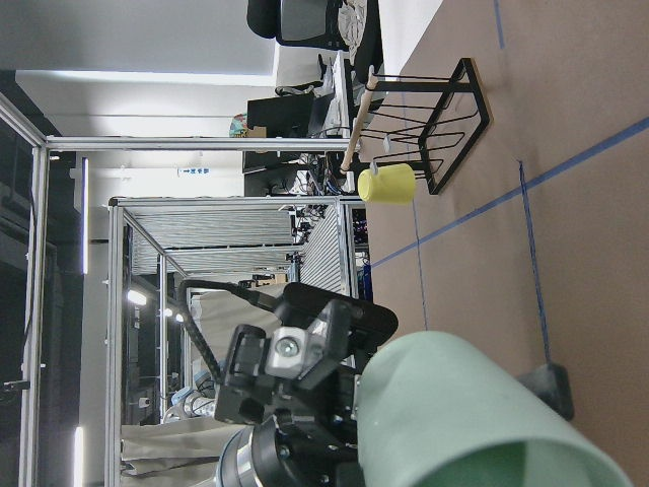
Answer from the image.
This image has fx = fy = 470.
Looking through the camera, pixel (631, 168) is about 0.45 metres away.
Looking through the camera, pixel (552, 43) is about 0.56 metres away.
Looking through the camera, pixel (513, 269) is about 0.66 metres away.
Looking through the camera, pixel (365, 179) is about 0.82 metres away.
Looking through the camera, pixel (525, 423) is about 0.13 metres away.
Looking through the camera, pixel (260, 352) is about 0.18 metres away.
